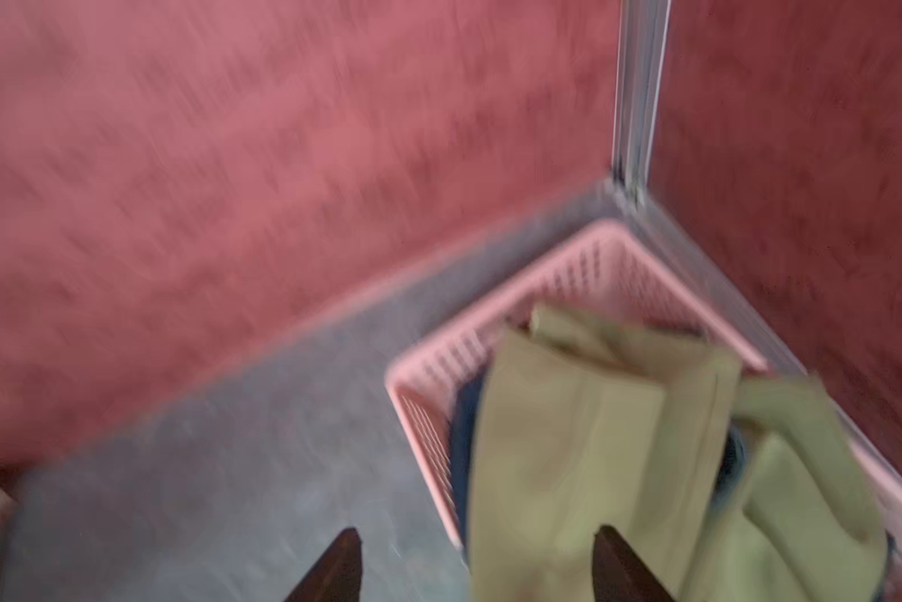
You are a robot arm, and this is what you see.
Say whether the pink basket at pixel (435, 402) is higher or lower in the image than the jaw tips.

higher

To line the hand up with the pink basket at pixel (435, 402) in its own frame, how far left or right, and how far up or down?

left by 4.0cm, down by 14.8cm

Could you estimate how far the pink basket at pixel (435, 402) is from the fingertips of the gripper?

30.5cm

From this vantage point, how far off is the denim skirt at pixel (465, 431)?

32.8cm

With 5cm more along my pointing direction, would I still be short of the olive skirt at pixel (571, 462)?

yes

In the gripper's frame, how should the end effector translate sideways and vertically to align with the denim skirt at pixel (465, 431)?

left by 0.7cm, down by 12.7cm

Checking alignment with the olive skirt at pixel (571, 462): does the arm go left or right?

right

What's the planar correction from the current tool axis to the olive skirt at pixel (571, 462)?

right by 5.7cm, down by 7.2cm

